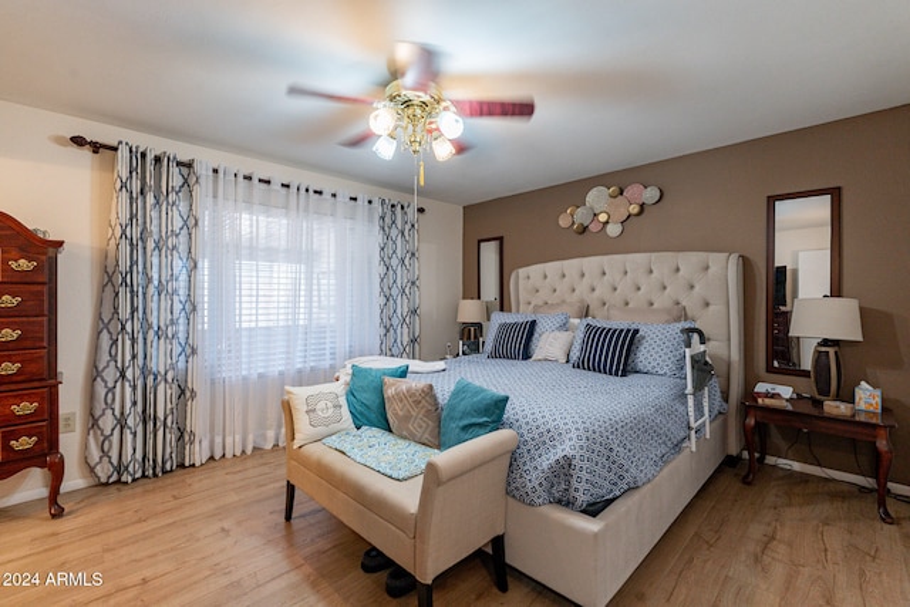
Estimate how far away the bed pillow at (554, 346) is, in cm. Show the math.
Edges: (530, 359), (573, 332)
Real size ≈ 41.9 cm
Size in the image = √((573 − 530)² + (359 − 332)²) = 51 px
Focal length ≈ 400 px
Distance from the camera = focal length × real size ÷ size in the image = 400 × 41.9 ÷ 51 = 328.6 cm
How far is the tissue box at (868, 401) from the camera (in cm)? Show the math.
Edges: (853, 399), (882, 399)
Real size ≈ 17.1 cm
Size in the image = 882 − 853 = 29 px
Distance from the camera = focal length × real size ÷ size in the image = 400 × 17.1 ÷ 29 = 235.9 cm
